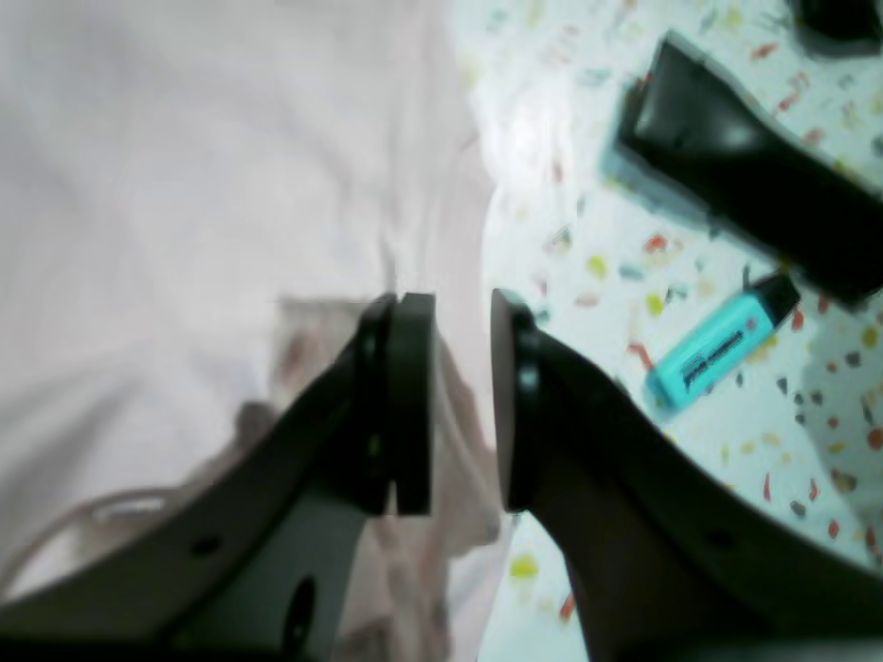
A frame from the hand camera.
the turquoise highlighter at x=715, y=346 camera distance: 266 mm
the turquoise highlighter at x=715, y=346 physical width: 28 mm
